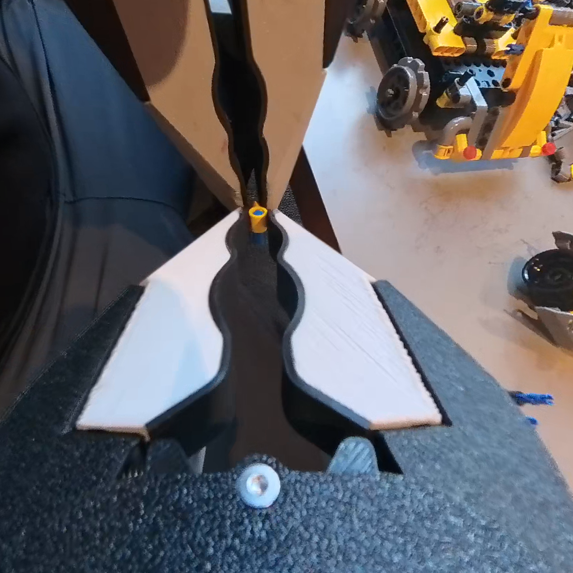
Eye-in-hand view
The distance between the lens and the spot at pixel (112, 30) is 9.5 cm.
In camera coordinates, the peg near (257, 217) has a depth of 14.1 cm.
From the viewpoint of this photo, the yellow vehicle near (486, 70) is 23.4 cm away.
